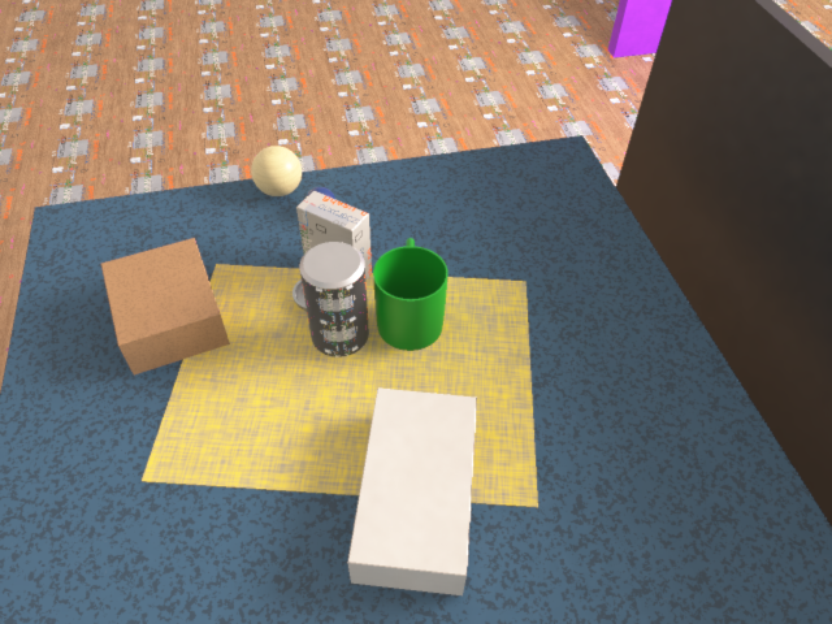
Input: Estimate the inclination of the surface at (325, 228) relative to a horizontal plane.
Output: Approx. 89°
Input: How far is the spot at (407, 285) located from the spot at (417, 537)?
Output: Approx. 313 millimeters
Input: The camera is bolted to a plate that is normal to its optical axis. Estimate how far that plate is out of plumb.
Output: Approx. 50°
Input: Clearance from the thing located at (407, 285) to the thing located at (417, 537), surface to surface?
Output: Approx. 85 millimeters
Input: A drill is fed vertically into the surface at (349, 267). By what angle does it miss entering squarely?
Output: Approx. 1°
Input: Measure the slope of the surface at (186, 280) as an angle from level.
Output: Approx. 0°
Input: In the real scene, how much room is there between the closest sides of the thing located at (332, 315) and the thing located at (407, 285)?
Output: Approx. 9 millimeters
